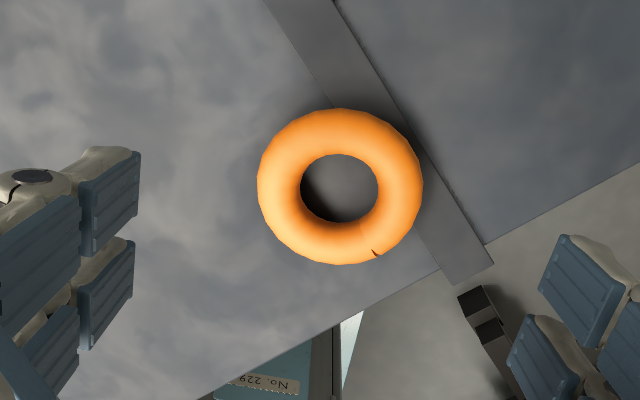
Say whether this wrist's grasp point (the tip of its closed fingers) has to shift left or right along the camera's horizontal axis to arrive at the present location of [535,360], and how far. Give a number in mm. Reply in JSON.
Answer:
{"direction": "right", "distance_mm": 57}

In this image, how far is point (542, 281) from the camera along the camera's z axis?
145 mm

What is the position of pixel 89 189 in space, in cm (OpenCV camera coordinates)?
(-5.2, -0.2, 11.0)

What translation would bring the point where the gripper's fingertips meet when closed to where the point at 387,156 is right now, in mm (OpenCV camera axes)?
(23, -38, 58)

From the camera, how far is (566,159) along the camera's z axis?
0.748ft

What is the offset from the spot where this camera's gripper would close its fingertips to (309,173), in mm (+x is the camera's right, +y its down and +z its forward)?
(-10, -32, 86)

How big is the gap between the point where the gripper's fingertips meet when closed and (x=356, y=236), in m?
0.078

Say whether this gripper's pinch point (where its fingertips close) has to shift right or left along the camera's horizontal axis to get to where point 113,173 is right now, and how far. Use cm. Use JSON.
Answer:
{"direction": "left", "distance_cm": 5.6}

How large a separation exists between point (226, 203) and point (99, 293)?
11.9 centimetres

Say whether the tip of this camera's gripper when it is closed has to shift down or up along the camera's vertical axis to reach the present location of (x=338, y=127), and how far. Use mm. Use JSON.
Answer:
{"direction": "up", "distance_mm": 49}

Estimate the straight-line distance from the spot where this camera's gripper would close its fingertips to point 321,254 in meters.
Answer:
0.081

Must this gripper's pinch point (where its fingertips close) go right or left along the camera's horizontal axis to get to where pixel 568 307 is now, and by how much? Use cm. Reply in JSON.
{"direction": "right", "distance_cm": 6.1}

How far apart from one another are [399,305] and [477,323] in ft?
0.565

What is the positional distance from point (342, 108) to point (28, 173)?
5.10 inches

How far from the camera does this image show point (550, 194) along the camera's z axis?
0.770ft

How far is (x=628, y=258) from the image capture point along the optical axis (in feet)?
3.446

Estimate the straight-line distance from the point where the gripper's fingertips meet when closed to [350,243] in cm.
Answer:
7.8

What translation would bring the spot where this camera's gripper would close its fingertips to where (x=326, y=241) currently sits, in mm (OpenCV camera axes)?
(-2, 0, 78)

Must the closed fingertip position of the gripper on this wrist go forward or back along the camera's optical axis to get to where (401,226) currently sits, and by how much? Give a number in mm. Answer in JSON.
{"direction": "forward", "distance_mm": 71}

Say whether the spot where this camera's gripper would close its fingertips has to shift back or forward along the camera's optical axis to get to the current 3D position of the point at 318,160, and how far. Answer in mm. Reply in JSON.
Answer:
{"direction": "forward", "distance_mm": 84}
